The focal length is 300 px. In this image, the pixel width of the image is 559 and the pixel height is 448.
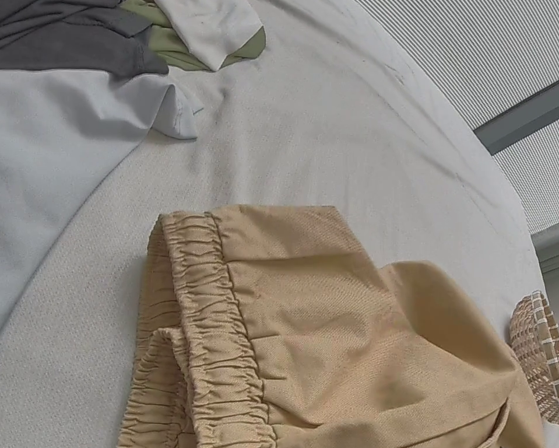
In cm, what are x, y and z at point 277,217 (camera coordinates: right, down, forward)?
(-0.2, -0.4, 19.3)

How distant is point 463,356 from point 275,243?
6.00 inches

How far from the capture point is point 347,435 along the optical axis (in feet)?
0.326

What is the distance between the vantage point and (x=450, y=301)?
0.662 ft

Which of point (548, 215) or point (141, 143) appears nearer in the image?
point (141, 143)

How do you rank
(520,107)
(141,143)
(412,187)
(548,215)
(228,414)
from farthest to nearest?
(548,215)
(520,107)
(412,187)
(141,143)
(228,414)

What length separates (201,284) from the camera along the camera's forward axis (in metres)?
0.154

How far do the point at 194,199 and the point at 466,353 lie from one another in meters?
0.224

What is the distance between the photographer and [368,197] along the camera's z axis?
0.349 metres

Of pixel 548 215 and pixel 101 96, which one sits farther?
pixel 548 215

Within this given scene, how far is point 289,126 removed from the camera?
328mm

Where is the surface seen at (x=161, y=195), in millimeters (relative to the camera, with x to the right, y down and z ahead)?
(-81, -21, 212)

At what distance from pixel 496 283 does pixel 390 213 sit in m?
0.350

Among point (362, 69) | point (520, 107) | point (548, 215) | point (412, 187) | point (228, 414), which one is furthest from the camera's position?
point (548, 215)

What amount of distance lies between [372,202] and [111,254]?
10.77 inches

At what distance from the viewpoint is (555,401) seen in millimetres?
291

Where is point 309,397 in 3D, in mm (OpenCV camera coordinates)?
(11, 78, 123)

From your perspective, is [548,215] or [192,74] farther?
[548,215]

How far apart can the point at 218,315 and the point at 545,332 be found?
0.501 metres

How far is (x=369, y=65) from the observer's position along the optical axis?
0.596 metres

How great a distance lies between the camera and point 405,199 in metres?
0.403

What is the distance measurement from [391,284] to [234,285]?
0.432ft

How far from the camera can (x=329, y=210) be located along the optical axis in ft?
0.686
